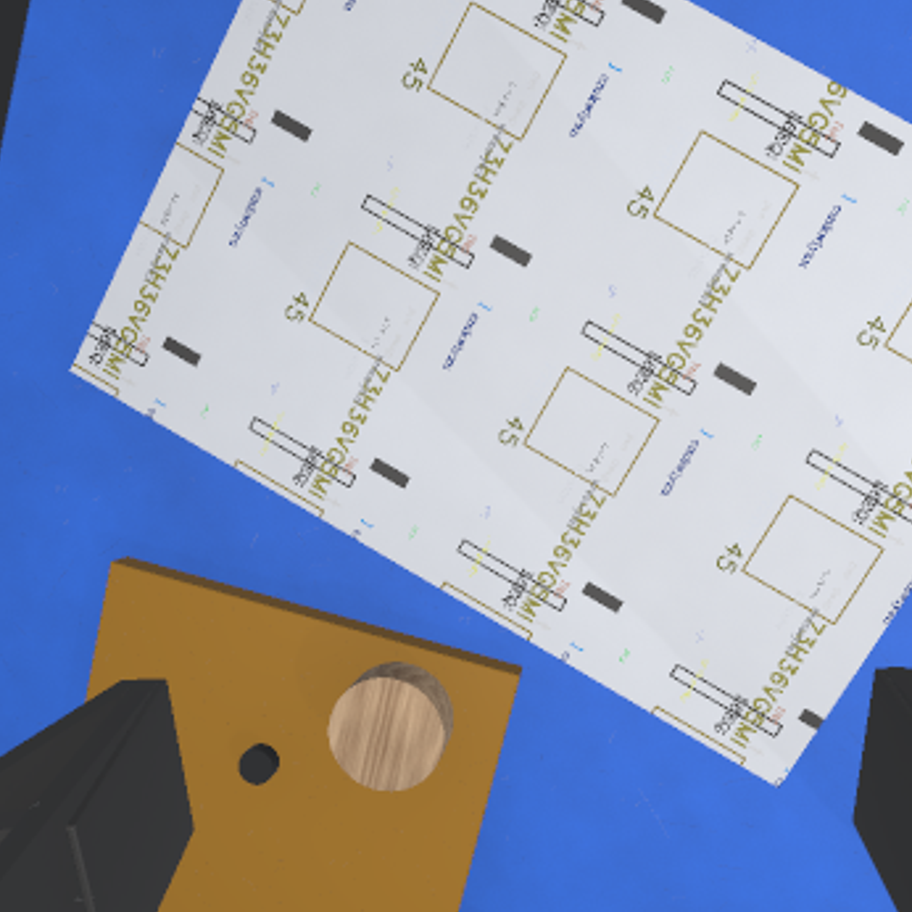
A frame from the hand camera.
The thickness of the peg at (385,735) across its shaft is 4.0cm.
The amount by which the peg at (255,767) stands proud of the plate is 0.6cm.
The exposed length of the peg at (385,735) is 2.0cm.
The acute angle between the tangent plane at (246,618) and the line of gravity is 89 degrees.
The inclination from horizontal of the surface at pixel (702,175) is 0 degrees.
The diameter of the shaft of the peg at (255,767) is 1.3cm.
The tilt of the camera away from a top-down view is 10 degrees.
